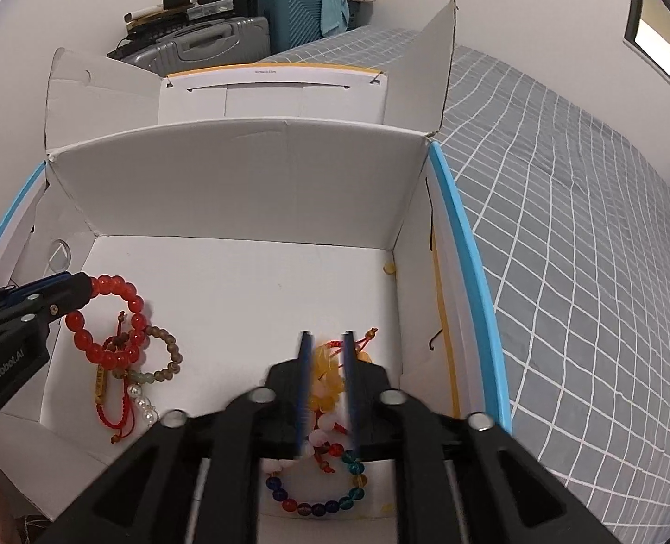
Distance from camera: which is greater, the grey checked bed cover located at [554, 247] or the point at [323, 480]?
My answer is the grey checked bed cover located at [554, 247].
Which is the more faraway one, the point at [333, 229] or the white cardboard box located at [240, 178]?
I think the point at [333, 229].
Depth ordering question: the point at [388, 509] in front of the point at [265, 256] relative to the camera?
Yes
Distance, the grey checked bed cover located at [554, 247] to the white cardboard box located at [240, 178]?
Around 14.6 inches.
